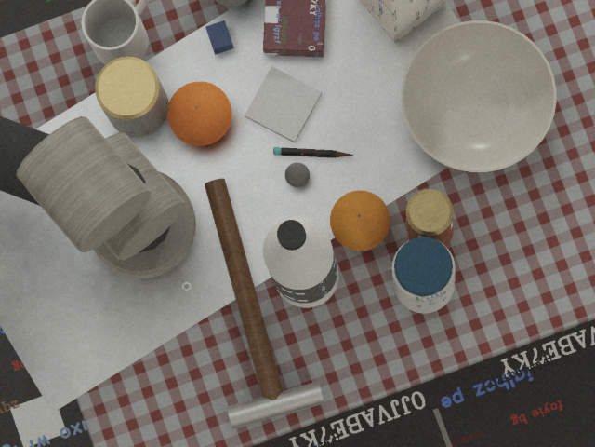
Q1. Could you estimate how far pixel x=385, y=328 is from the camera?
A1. About 2.95 meters

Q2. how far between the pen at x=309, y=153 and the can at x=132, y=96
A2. About 0.23 meters

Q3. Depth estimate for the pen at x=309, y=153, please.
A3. About 2.98 meters

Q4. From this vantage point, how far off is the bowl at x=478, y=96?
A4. About 2.99 meters

